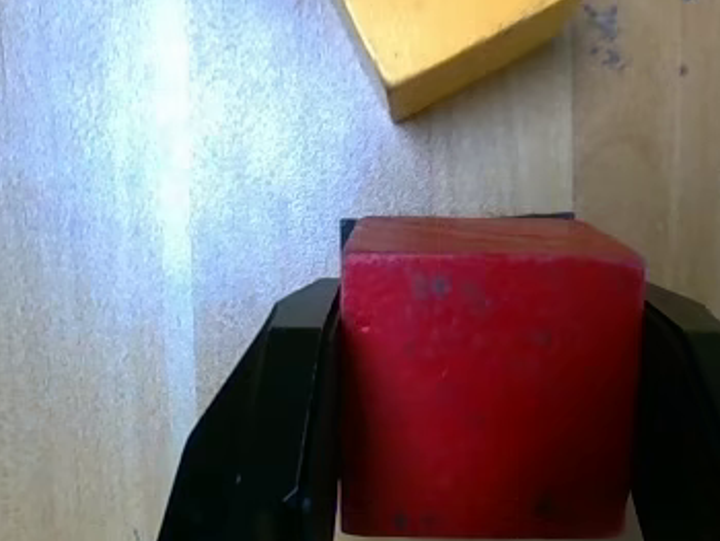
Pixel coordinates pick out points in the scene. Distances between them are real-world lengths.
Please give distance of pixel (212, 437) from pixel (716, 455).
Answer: about 5.7 centimetres
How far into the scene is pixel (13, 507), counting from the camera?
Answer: about 17.5 centimetres
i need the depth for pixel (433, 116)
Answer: about 17.0 centimetres
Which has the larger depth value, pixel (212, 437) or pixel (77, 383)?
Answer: pixel (77, 383)
